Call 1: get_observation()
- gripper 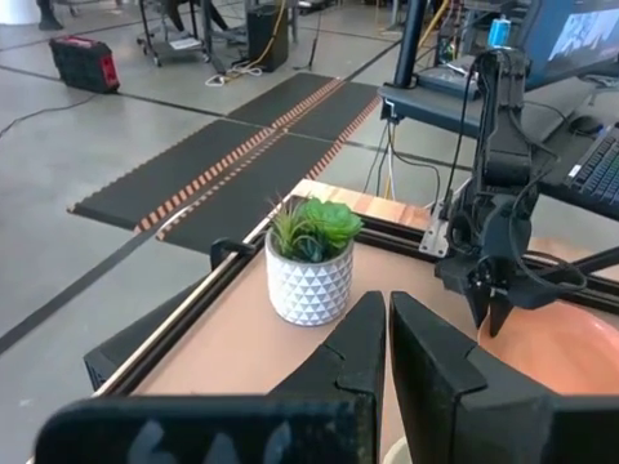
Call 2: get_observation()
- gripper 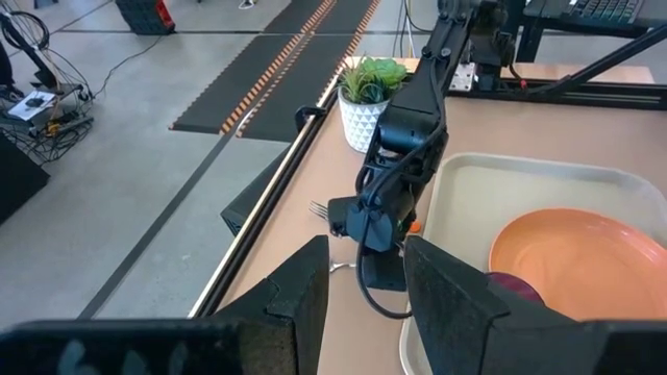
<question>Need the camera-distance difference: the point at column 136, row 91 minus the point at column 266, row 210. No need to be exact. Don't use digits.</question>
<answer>two hundred forty-six centimetres</answer>
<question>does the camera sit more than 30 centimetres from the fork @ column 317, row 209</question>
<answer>yes</answer>
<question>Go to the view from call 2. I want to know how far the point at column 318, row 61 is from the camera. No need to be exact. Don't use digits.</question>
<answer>two hundred ninety-eight centimetres</answer>
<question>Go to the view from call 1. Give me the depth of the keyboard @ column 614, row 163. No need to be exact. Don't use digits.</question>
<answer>one hundred twenty-three centimetres</answer>
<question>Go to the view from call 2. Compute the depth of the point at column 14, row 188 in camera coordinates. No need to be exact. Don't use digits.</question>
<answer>two hundred twenty-two centimetres</answer>
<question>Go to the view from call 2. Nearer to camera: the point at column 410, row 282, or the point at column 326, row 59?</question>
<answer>the point at column 410, row 282</answer>
